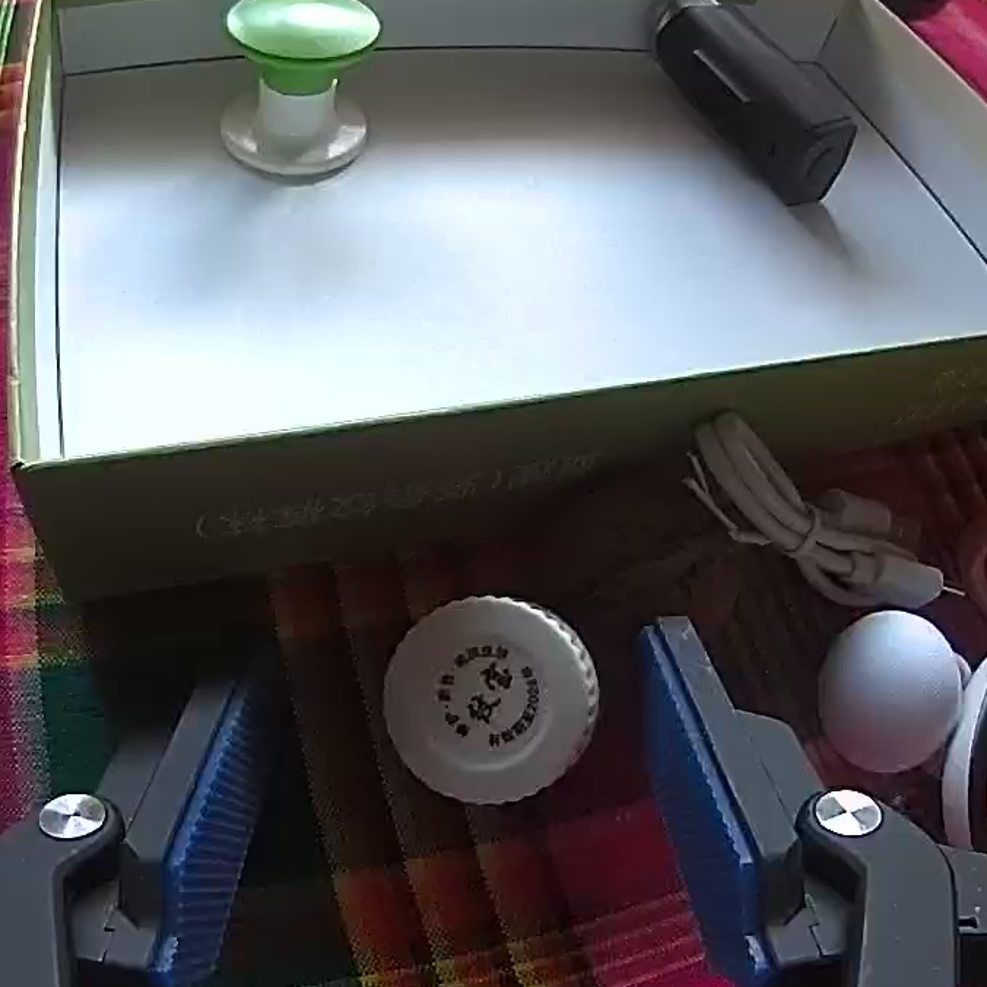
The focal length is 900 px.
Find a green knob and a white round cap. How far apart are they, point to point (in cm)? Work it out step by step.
Green knob: at (298, 78), depth ~ 17.4 cm
White round cap: at (492, 701), depth ~ 11.0 cm
Offset in the image plane ~ 11.1 cm
Depth offset = 17.4 - 11.0 = 6.4 cm
Straight-line distance = sqrt(offset in the image plane**2 + depth offset**2) = sqrt(11.1**2 + 6.4**2) = 12.8 cm
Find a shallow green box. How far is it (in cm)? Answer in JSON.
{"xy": [397, 494], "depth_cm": 12.4}
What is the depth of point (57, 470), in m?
0.098
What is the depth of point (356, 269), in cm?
17.4
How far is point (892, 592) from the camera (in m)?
0.137
